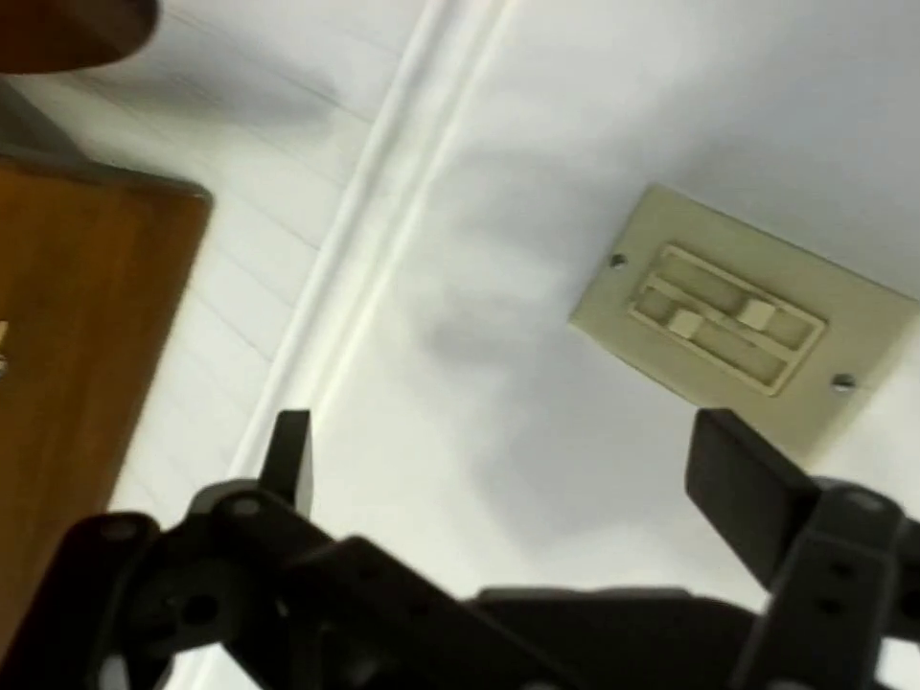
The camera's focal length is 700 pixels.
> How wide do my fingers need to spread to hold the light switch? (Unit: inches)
Approximately 2.8 inches.
